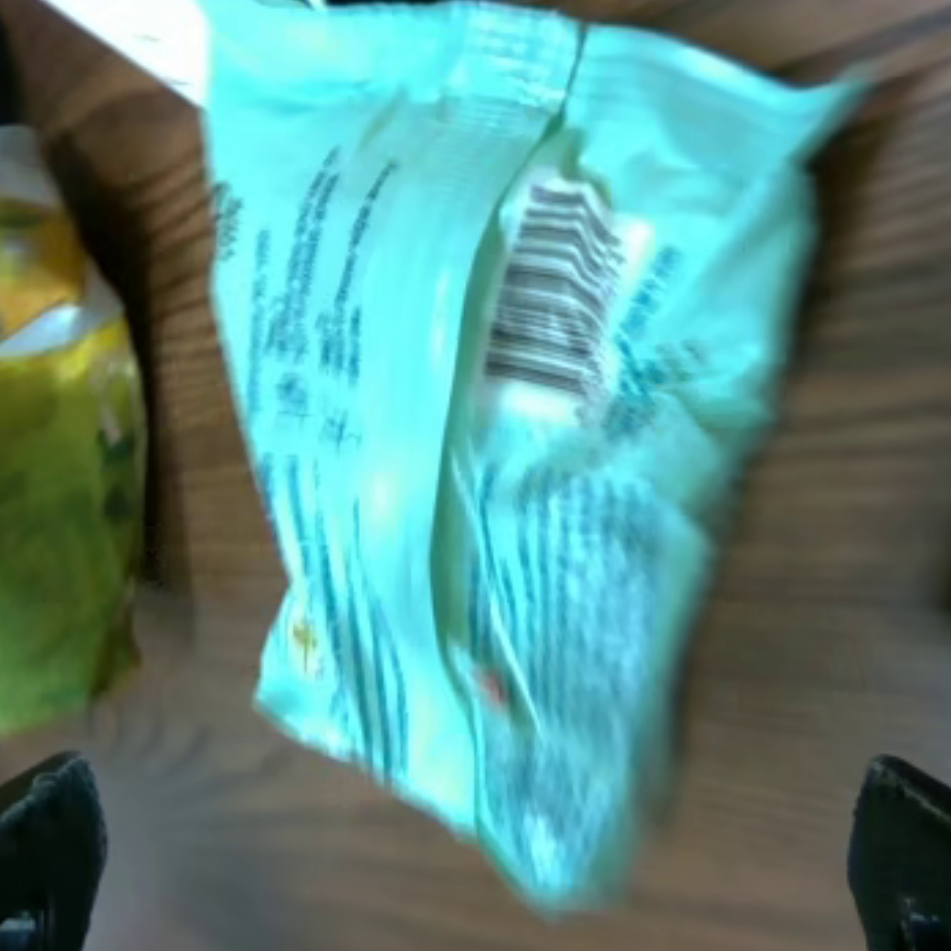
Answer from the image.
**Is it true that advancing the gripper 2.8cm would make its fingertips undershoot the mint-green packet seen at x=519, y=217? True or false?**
False.

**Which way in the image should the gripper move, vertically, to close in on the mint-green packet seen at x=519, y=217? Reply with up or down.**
up

